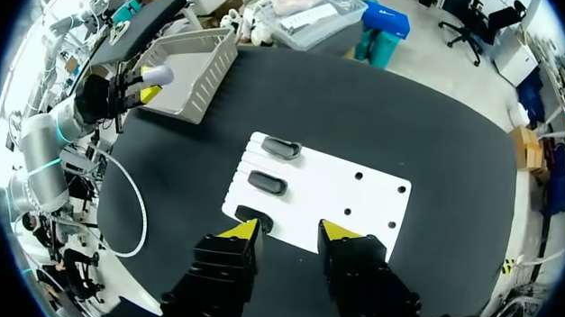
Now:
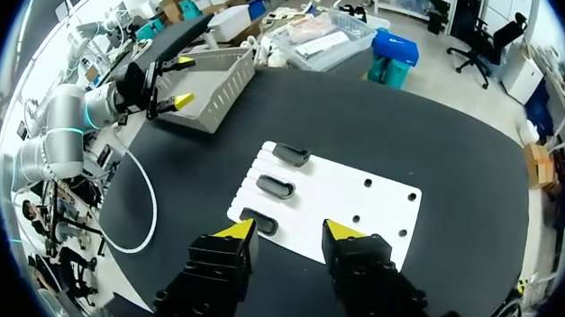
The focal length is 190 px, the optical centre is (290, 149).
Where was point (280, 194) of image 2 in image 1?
[273, 190]
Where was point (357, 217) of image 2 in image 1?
[348, 210]
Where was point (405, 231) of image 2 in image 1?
[393, 224]
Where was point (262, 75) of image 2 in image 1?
[246, 55]
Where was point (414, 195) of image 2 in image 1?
[403, 188]
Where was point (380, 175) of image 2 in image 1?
[371, 167]
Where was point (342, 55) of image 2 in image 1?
[330, 29]
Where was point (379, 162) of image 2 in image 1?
[370, 153]
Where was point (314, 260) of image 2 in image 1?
[308, 251]
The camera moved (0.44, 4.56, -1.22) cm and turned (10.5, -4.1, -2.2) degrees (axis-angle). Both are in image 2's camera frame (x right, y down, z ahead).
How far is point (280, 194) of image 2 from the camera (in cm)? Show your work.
Same point in image 1: (273, 190)
Lens distortion: small
With the camera's turn undone = (273, 190) rotated by (-10.5, 4.1, 2.2) degrees = (284, 228)
Disparity in y = 228 - 194 = 34 px
Pixels from centre = 228 - 149 = 79 px
Depth = (focal length * move down - pixels from centre * move ahead) / disparity = (190 * 4.56 - 79 * (-1.22)) / 34 = (866.4 - (-96.38)) / 34 = 962.78 / 34 = 28.3 cm
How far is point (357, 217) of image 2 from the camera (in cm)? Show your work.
Same point in image 1: (348, 210)
Lens distortion: too large to triangulate
Depth by eye ~ 25.9 cm
